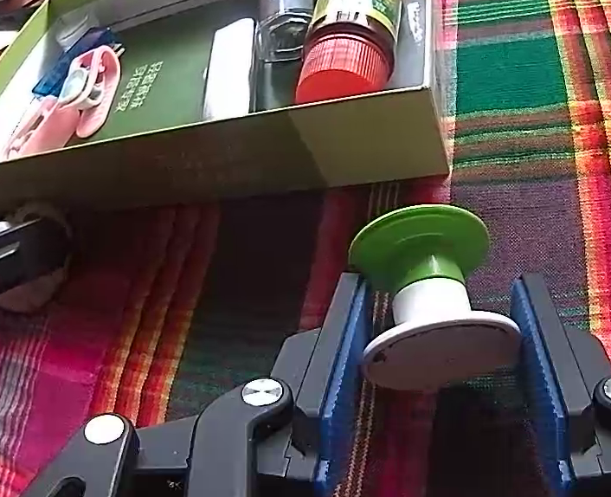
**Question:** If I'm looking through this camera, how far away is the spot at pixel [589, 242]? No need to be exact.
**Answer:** 12 cm.

